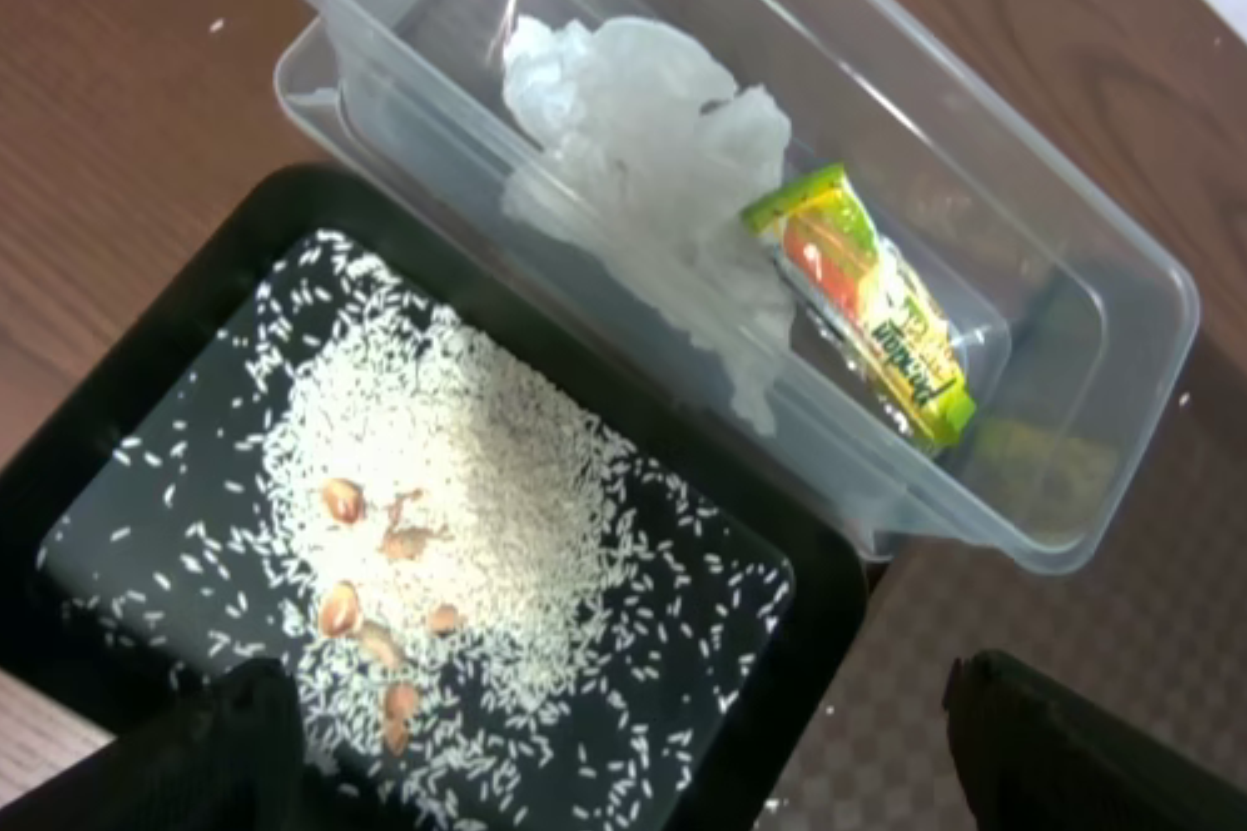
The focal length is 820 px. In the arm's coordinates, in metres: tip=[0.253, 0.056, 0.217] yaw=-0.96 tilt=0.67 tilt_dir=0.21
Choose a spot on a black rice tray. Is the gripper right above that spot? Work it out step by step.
Black rice tray: pixel (321, 494)
Spot straight below the gripper: (437, 586)
Gap right in the image ≈ -0.043 m
Gap up in the image ≈ 0.034 m
Image right, in the arm's axes = (cos(yaw), sin(yaw)) = (cos(-0.96), sin(-0.96)) = (0.574, -0.819)
Image up, in the arm's axes = (-sin(yaw), cos(yaw)) = (0.819, 0.574)
Move = gap right × image right + gap up × image up = -0.043 × (0.574, -0.819) + 0.034 × (0.819, 0.574) = (0.003, 0.055) m
Target = tip + move = (0.253, 0.056) + (0.003, 0.055) = (0.256, 0.111) m
Distance to move = √(0.003² + 0.055²) = 0.055 m
Lined up (within 0.02 m)? 0.055 ≥ 0.02, so no
